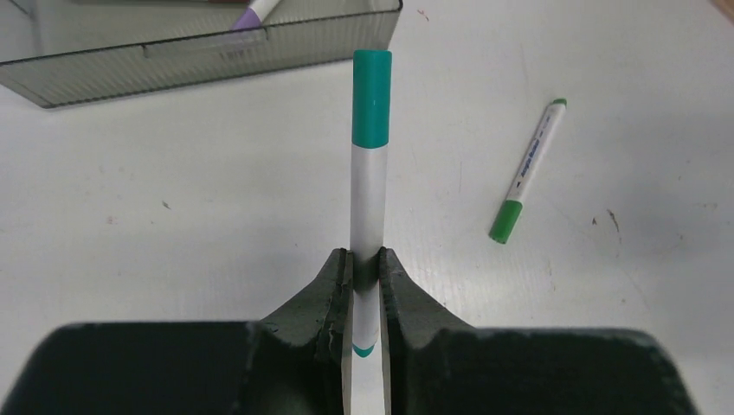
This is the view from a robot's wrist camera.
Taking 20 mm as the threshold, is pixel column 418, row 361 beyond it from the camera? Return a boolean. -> True
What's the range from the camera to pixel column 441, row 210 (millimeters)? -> 272
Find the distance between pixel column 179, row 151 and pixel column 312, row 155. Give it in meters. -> 0.092
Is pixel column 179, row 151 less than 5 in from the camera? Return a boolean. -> False
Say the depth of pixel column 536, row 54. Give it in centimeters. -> 30.4
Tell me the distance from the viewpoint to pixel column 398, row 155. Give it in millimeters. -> 276
